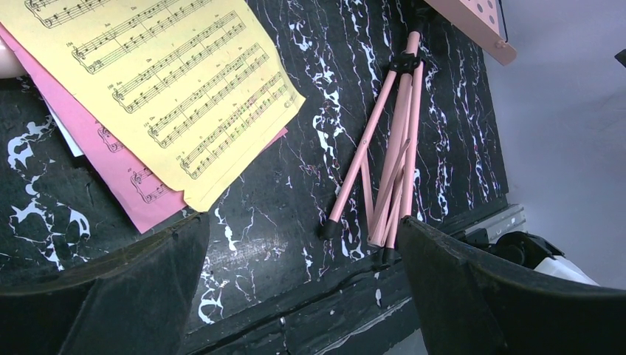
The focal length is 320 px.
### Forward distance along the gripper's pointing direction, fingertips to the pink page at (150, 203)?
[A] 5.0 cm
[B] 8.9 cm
B

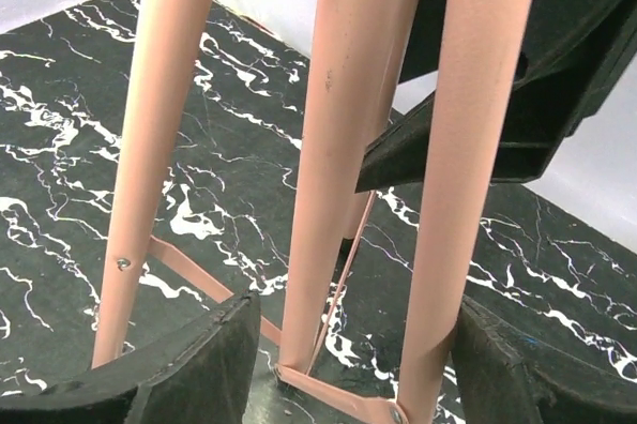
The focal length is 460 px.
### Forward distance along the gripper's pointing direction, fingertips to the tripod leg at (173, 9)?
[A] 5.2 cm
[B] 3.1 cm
B

